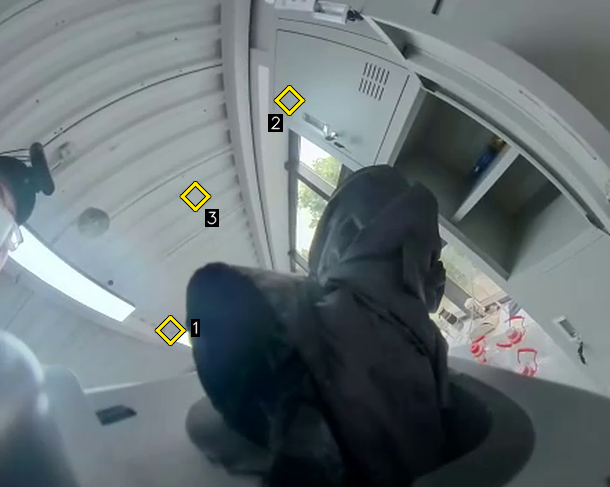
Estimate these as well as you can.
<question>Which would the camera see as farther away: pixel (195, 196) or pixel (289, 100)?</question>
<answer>pixel (195, 196)</answer>
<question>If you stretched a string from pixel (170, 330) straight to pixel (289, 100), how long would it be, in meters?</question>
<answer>roughly 3.41m</answer>
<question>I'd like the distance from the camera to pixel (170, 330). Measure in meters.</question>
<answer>roughly 2.82m</answer>
